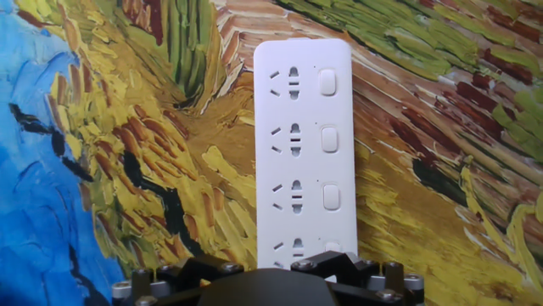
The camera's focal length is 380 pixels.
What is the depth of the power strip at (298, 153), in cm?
27.6
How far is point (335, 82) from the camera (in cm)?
28.0
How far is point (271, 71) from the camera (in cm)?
28.1
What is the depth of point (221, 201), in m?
0.308
